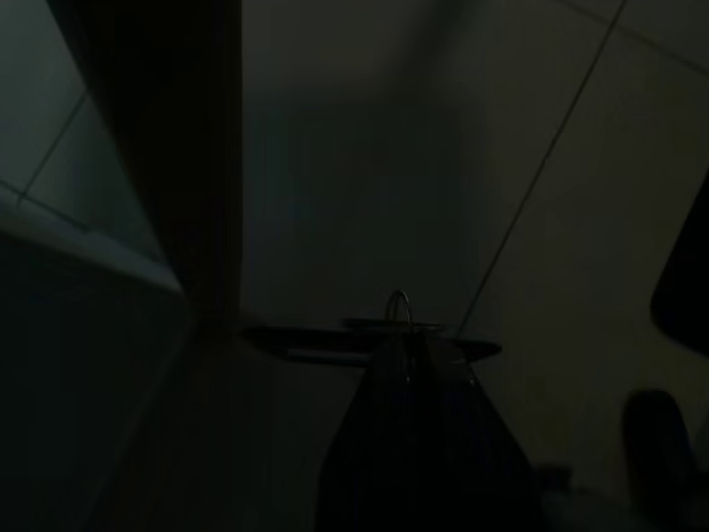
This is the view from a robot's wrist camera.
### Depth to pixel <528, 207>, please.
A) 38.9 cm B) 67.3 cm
B

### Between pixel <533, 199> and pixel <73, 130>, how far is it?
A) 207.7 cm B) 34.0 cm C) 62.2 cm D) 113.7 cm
C

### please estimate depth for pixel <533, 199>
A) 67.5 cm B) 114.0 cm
A

